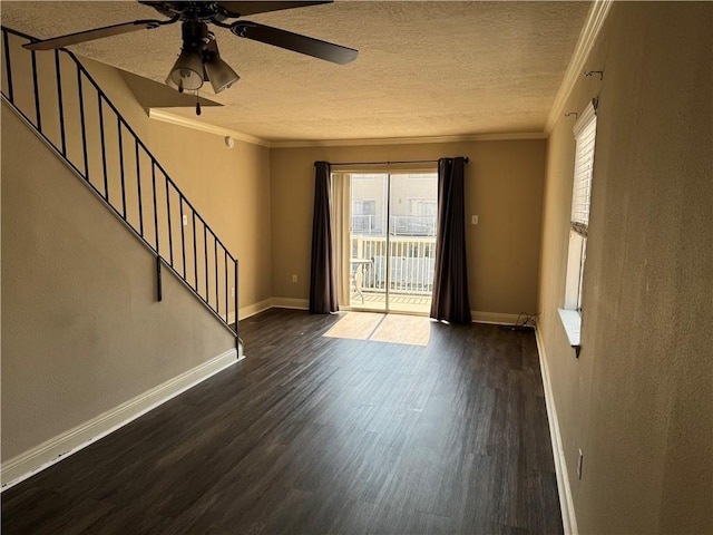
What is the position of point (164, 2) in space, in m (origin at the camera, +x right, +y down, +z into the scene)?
(-0.64, -0.89, 1.54)

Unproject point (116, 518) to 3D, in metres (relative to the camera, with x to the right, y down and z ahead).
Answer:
(-1.11, 1.16, 2.12)

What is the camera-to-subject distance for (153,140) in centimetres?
441

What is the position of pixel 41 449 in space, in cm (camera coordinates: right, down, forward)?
(-173, 100, 254)

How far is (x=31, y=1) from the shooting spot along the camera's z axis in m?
2.05

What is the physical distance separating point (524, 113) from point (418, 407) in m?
2.83

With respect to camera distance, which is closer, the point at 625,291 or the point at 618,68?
the point at 625,291

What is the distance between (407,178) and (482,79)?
161 inches

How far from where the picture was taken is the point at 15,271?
7.76 ft

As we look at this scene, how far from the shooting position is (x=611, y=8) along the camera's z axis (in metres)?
1.86

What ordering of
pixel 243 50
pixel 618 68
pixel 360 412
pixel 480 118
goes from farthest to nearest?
1. pixel 480 118
2. pixel 360 412
3. pixel 243 50
4. pixel 618 68

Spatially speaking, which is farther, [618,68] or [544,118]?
[544,118]

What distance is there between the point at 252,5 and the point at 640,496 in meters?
1.77

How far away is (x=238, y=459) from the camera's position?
2637 millimetres

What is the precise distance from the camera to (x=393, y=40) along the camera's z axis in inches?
93.8

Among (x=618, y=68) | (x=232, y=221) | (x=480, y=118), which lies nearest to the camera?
(x=618, y=68)

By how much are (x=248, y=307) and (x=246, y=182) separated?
1650 mm

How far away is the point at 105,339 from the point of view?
2934 millimetres

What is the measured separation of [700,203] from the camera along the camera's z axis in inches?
32.6

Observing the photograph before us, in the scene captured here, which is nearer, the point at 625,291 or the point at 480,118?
the point at 625,291

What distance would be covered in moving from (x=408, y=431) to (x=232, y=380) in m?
1.61

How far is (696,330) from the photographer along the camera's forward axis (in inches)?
31.4

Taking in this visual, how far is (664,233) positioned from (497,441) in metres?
2.17
